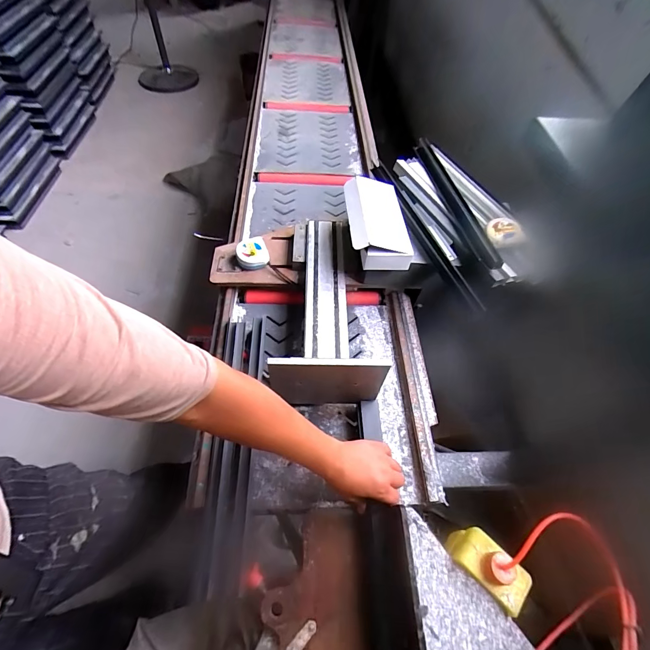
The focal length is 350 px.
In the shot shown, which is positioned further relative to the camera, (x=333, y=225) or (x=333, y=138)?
(x=333, y=138)

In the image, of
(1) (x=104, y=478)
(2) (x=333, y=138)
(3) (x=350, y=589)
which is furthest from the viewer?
(2) (x=333, y=138)

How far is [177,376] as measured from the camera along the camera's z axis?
1.008 feet

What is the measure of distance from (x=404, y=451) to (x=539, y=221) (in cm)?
151.1

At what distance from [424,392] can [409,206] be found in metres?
0.42

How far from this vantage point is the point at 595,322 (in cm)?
66.8

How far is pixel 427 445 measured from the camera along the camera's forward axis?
1.975 feet

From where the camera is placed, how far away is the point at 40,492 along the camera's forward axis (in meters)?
0.44

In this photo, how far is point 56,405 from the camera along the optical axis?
25.6 cm

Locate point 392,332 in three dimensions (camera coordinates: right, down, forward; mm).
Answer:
(142, 15, 742)

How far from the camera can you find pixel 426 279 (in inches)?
29.37

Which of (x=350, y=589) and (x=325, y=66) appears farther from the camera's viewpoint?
(x=325, y=66)

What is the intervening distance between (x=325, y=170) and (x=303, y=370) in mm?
796

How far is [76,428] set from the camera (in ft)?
3.69

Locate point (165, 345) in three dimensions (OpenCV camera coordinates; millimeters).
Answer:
(-139, 18, 307)

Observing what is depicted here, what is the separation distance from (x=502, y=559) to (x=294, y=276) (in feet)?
1.97

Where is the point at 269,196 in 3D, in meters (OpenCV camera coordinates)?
(-0.158, -0.365, 1.000)

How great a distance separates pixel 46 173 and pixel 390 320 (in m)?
2.36

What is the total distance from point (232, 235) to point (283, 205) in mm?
168

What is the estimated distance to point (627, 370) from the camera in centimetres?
66.8

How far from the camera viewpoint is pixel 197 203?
192.1 cm

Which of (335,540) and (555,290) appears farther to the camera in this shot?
(555,290)

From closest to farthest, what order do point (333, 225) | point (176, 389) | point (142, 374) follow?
point (142, 374), point (176, 389), point (333, 225)
